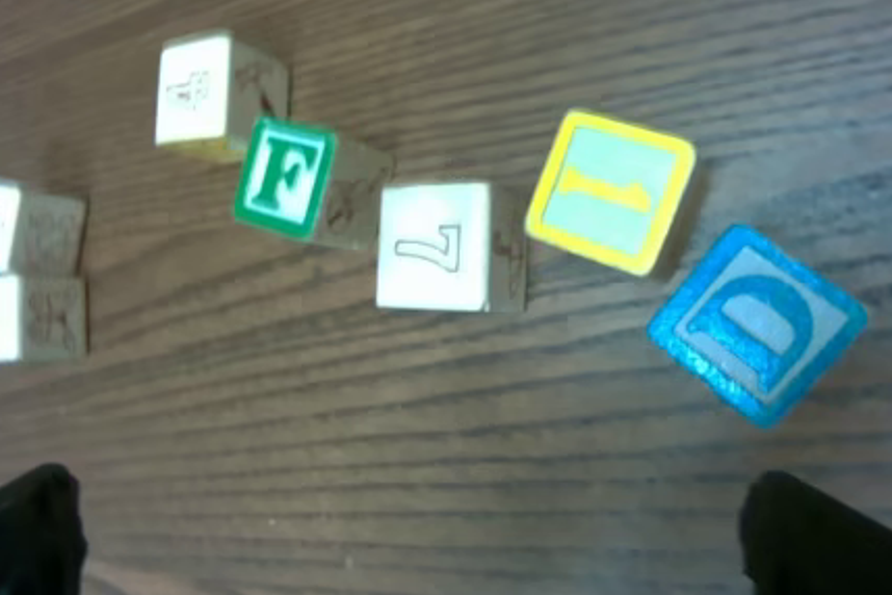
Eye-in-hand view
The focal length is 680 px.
### in the image, relative to the cream cube @ (450, 223), is the yellowish cube @ (612, 186) left or right?
right

### Find the blue end block @ (759, 323) in the image. Is the yellowish cube @ (612, 186) to the right or left of it?
left

### Is the cream cube @ (450, 223) narrow enough to fit between gripper fingers opened all the way to 1 cm? Reply YES or NO.
NO

### Judging by the image, which way, down or up, should the blue end block @ (759, 323) go to reach the cream cube @ (450, 223)?
up

### can you tell me if the yellowish cube @ (612, 186) is down or up from the blue end block @ (759, 323) in the picture?
up

